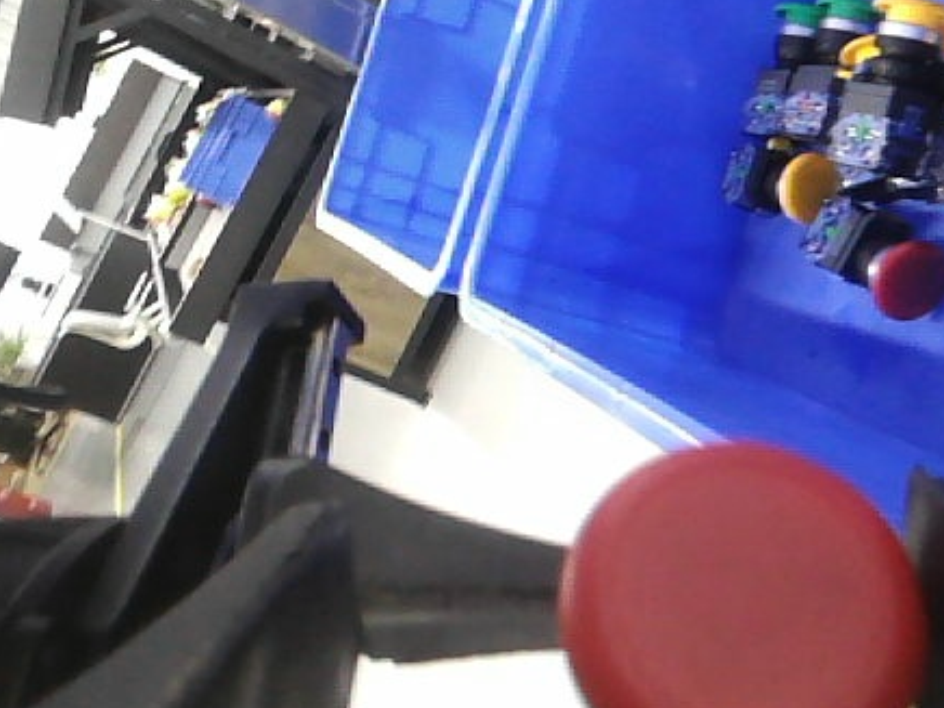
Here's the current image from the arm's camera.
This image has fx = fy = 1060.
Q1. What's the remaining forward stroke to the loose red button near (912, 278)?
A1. 35.3 centimetres from the fingertips.

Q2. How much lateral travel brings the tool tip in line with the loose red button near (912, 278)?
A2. 13.3 centimetres to the right, more or less.

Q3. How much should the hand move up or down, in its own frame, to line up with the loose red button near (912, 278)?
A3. It's 9.7 centimetres down.

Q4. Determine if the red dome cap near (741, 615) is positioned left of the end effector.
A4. No

